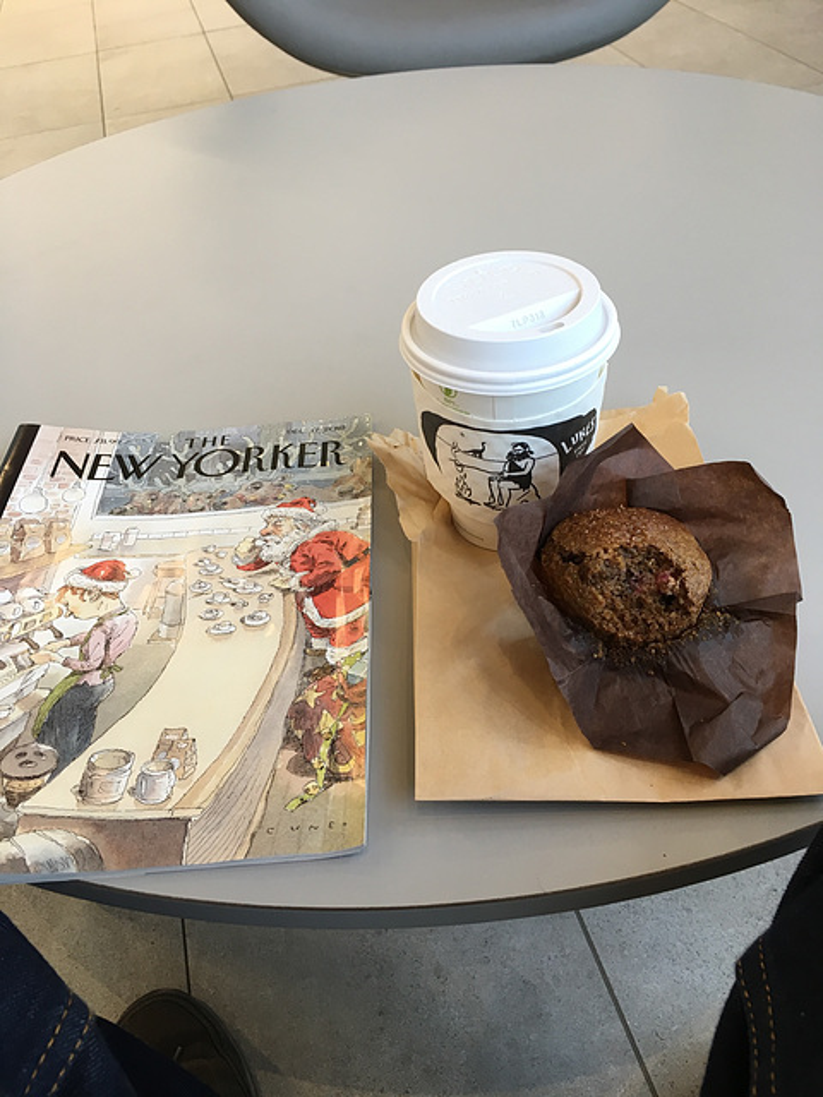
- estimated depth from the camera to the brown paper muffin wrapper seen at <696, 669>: 579 millimetres
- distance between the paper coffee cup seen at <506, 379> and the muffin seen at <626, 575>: 100 millimetres
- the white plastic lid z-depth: 599 millimetres
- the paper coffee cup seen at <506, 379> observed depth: 592 millimetres
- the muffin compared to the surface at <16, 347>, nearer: The muffin
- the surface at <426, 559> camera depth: 668 millimetres
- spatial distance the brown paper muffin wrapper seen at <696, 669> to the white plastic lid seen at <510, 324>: 171 millimetres
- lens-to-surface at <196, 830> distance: 573 millimetres
